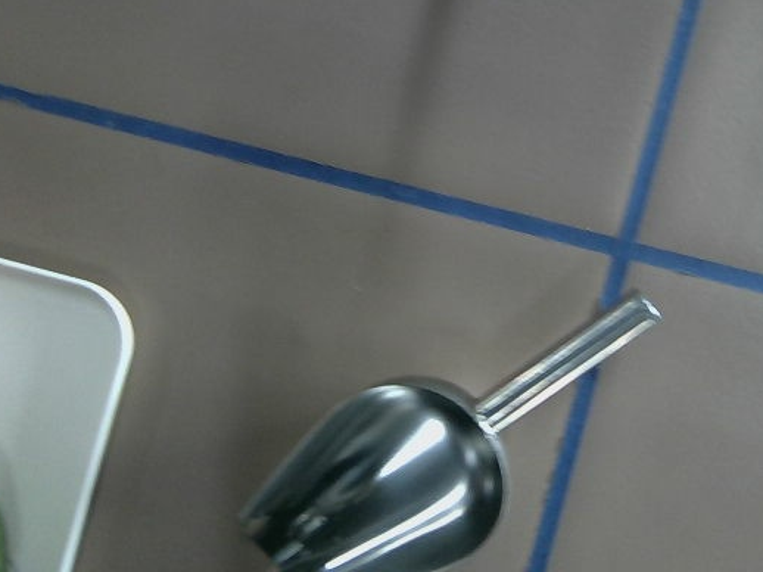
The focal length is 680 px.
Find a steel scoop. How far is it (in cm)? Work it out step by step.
Location: (395, 487)
Edge pixels: (436, 380), (490, 530)
Size in pixels = √((490 - 436)² + (530 - 380)²) = 159 px
Actual size ≈ 7.8 cm
Depth = focal length × actual size / size in pixels = 680 × 7.8 / 159 = 33.4 cm
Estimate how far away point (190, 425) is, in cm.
37.2
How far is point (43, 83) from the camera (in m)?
0.374
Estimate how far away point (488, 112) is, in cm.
37.0
